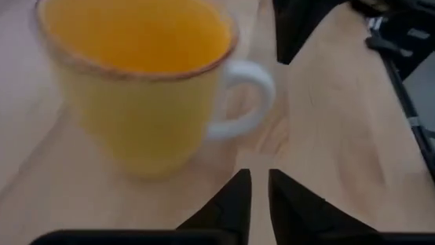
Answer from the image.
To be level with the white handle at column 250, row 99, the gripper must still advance 6.2 in.
